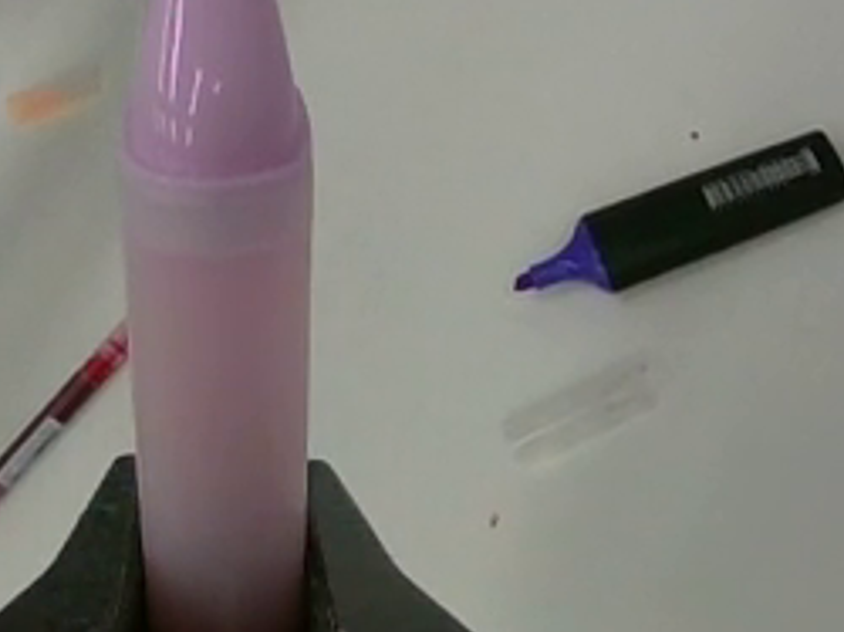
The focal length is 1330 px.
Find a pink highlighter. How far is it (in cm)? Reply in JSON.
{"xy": [217, 130], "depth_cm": 8.7}
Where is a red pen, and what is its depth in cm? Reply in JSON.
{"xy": [21, 457], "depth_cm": 46.8}
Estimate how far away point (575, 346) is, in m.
0.398
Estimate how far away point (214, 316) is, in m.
0.094
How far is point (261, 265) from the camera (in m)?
0.092
